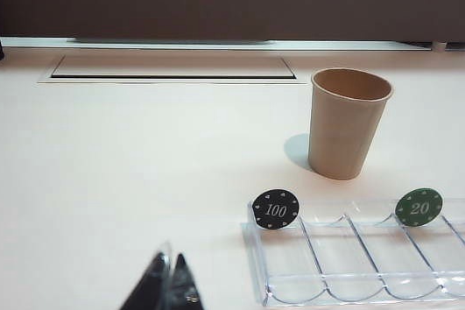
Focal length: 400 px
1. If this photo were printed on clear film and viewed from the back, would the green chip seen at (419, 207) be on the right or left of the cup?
left
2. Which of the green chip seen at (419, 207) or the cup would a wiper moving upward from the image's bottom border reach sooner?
the green chip
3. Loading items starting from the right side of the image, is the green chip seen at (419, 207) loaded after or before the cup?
before
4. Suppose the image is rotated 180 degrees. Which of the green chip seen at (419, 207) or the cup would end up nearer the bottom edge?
the cup
